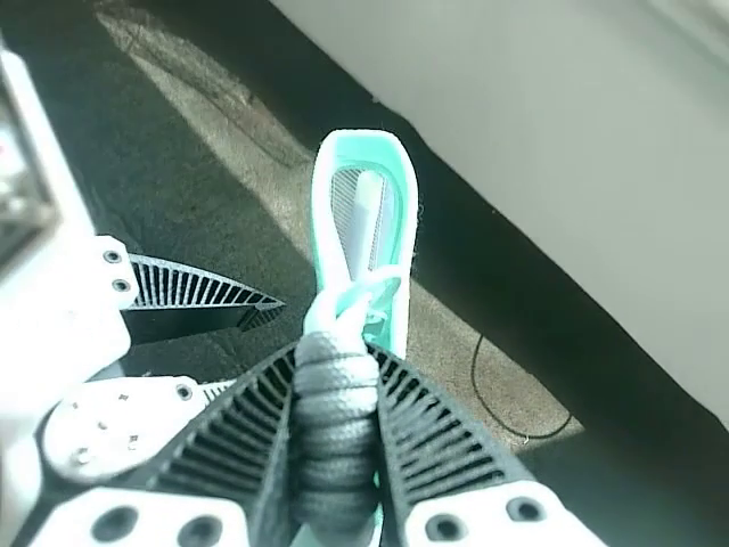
Prompt: At what distance from the camera does the spot at column 163, row 206 appear?
Response: approximately 47.2cm

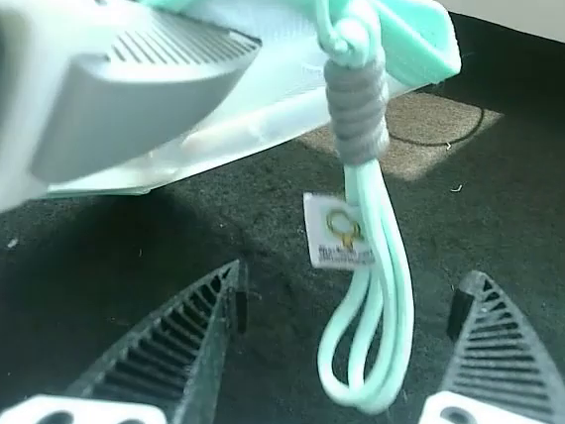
Prompt: At what distance from the camera does the spot at column 548, row 189 appear?
Response: approximately 31.6cm

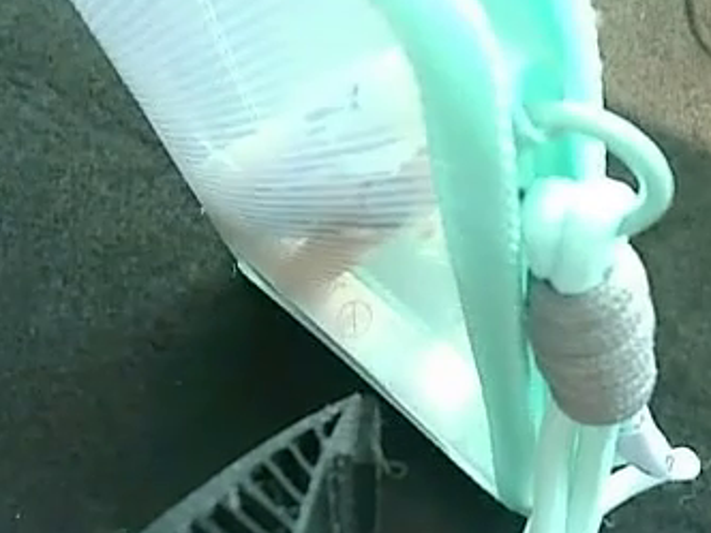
Prompt: At what distance from the camera does the spot at column 22, row 525 appear?
Response: approximately 28.4cm

